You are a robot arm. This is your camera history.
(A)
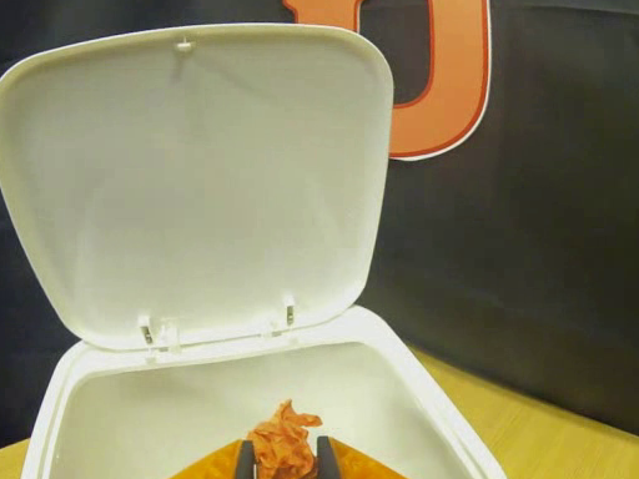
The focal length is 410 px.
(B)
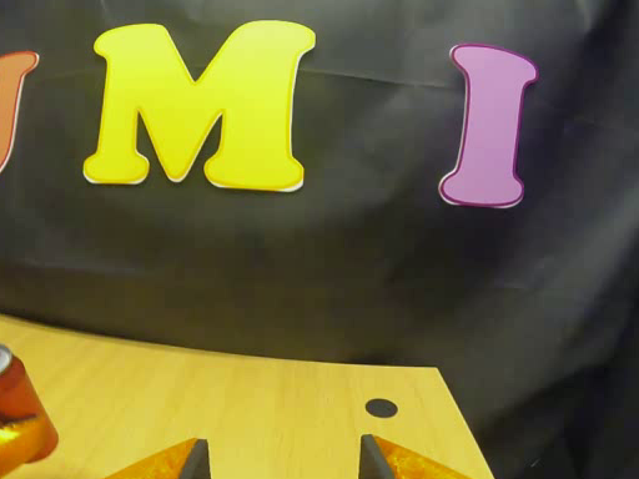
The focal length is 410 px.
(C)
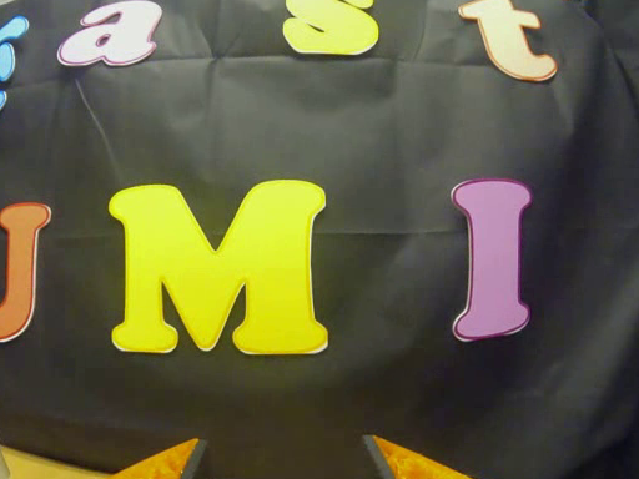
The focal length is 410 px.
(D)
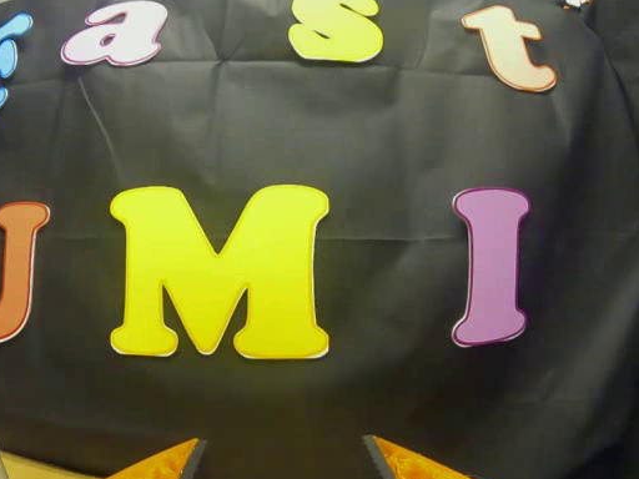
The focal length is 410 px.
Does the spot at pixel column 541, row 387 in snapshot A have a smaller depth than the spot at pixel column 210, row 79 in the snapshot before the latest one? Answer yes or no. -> yes
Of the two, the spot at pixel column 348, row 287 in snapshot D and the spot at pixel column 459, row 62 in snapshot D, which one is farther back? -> the spot at pixel column 459, row 62 in snapshot D
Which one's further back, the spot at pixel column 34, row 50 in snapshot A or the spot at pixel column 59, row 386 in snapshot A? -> the spot at pixel column 34, row 50 in snapshot A
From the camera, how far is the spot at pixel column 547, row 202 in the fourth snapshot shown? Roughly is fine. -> ~0.71 metres
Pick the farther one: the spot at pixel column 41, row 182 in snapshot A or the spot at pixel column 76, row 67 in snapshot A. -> the spot at pixel column 41, row 182 in snapshot A
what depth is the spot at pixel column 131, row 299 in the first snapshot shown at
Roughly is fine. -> ~0.22 metres
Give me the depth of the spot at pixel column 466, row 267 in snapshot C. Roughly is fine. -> ~0.65 metres
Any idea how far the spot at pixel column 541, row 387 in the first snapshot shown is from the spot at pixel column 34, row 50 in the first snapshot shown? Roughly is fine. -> ~1.09 metres
